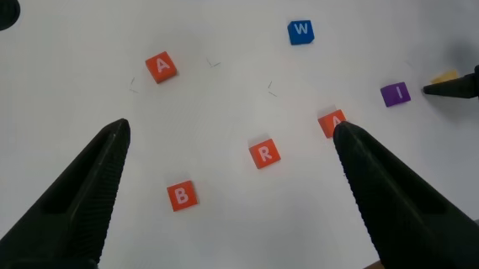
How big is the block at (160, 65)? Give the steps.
Real size ≈ 3.3 cm
Edge pixels: (155, 55), (167, 78)
Apparent size = √((167 − 155)² + (78 − 55)²) = 26 px
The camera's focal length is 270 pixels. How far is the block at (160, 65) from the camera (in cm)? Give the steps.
Depth = focal length × real size ÷ apparent size = 270 × 3.3 ÷ 26 = 34.3 cm
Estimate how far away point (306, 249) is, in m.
0.342
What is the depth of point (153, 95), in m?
0.351
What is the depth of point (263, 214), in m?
0.343
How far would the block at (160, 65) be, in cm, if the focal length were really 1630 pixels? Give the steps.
Depth = focal length × real size ÷ apparent size = 1630 × 3.3 ÷ 26 = 206.9 cm
